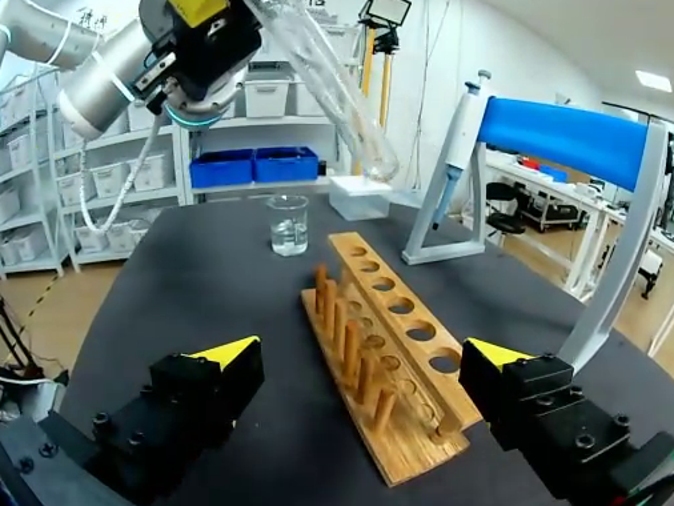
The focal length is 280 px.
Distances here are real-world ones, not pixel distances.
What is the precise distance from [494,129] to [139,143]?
2430 millimetres

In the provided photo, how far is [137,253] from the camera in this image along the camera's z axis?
1.414 ft

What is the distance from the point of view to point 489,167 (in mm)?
1908

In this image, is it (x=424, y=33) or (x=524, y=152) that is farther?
(x=424, y=33)

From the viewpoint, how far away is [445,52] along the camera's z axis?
2.121m

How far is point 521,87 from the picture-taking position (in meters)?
2.485

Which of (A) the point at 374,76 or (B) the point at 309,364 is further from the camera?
(A) the point at 374,76

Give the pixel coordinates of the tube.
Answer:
(332, 79)

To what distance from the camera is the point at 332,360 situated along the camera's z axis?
0.246 m

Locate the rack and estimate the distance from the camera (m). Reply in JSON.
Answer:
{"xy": [392, 332], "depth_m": 0.185}

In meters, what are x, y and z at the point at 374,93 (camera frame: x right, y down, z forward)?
(0.302, -1.372, 2.135)

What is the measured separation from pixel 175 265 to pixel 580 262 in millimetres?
1979

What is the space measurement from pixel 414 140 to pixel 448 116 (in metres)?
0.491

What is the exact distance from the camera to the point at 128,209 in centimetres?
176.5

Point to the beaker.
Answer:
[289,224]

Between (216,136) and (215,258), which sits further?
(216,136)

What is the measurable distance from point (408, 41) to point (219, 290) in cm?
268.5

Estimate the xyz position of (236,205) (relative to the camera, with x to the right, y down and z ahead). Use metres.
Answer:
(-0.251, -0.115, 0.660)

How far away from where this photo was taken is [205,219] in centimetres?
58.2

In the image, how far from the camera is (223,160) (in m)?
1.948
